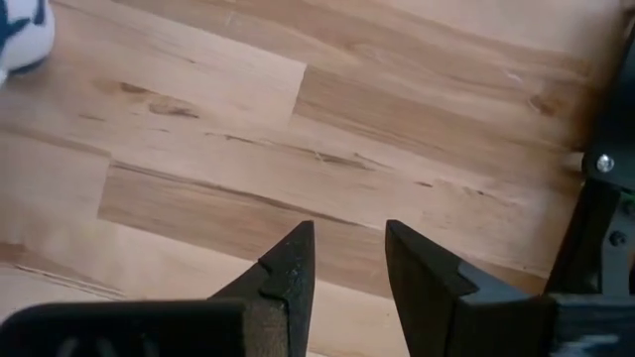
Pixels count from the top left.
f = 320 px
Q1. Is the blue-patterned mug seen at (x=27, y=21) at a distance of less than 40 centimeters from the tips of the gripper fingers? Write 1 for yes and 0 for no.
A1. 1

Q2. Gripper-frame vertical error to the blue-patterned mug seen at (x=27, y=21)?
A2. up 7.4 centimeters

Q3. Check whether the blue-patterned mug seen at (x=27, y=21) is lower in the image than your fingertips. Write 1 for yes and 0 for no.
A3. 0

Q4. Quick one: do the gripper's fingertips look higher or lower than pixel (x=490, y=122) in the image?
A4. lower

